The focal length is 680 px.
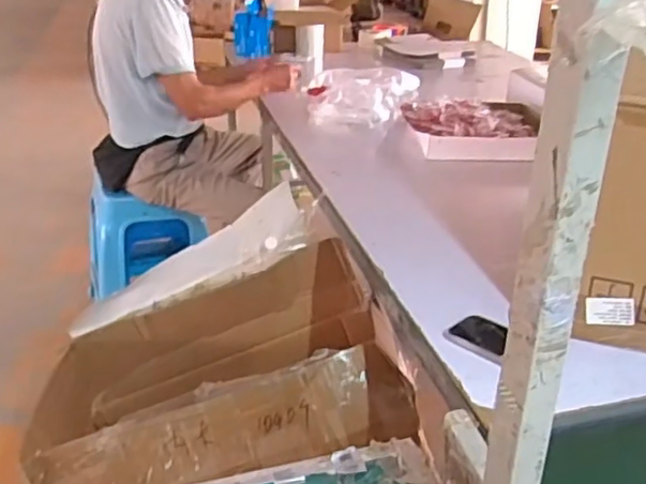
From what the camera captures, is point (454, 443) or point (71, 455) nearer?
point (454, 443)

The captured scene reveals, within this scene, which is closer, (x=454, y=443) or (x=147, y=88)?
(x=454, y=443)

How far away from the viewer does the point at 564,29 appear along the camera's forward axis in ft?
1.320

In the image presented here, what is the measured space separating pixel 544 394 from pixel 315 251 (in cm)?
100.5

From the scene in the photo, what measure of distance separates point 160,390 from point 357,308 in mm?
486

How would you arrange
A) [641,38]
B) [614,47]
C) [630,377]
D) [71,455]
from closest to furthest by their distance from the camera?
[641,38]
[614,47]
[630,377]
[71,455]

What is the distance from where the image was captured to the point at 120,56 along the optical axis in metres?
1.802

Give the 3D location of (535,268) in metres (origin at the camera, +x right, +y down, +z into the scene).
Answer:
(0.150, 0.019, 0.467)

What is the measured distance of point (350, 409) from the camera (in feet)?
3.762

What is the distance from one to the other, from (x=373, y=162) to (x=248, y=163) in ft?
2.351

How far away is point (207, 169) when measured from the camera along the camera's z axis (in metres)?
1.959

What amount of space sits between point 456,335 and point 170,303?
770mm

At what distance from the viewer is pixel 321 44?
9.245 ft

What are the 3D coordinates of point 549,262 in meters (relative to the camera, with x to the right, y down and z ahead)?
(0.155, 0.014, 0.452)

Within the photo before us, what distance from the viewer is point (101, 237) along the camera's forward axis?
2.046m

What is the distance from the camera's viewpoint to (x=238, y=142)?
2451 millimetres

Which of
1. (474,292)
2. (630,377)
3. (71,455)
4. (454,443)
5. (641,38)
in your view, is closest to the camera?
(641,38)

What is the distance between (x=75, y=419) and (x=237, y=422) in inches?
21.64

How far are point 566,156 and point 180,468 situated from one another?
927 mm

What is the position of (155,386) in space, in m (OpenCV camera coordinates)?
(-0.376, 0.327, 1.568)

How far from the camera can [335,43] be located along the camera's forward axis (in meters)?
2.830

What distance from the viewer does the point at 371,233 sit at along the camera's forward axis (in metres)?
1.211
